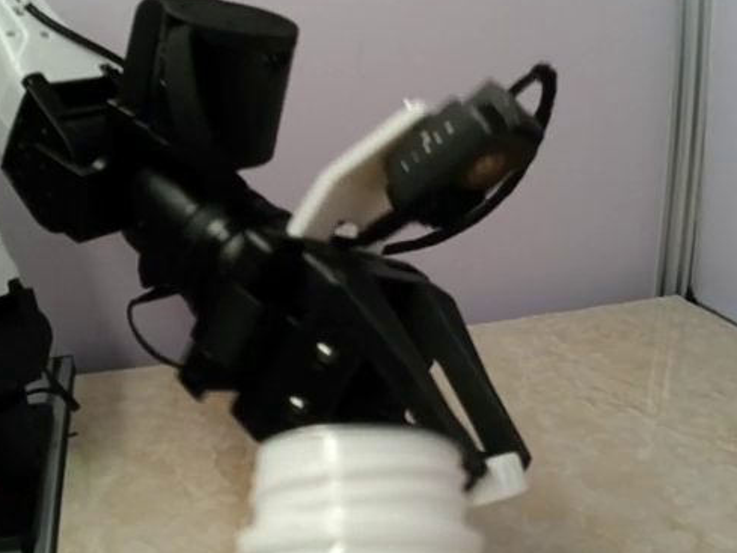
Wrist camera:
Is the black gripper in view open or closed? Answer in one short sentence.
The black gripper looks closed or nearly closed, with its fingertips close together.

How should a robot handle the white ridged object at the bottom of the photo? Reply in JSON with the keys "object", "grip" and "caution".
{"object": "white ridged round object", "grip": "hold it around its sides with gentle, even pressure", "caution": "keep it upright in case it is open or holds something"}

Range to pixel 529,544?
49.0 centimeters

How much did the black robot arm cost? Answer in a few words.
Can't tell from the photo.

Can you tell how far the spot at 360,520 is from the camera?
7.9 centimeters

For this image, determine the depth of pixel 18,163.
34.9 centimeters

